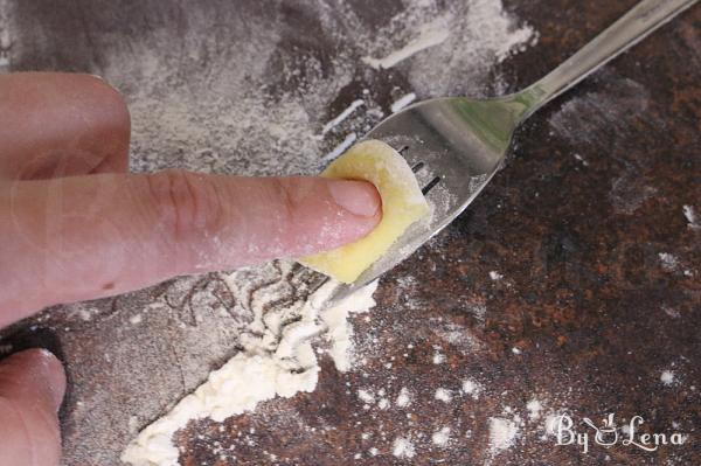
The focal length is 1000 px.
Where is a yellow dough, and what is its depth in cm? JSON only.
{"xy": [393, 207], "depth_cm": 20.4}
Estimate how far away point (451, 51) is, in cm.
24.2
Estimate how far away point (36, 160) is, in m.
0.209
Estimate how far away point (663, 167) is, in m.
0.232
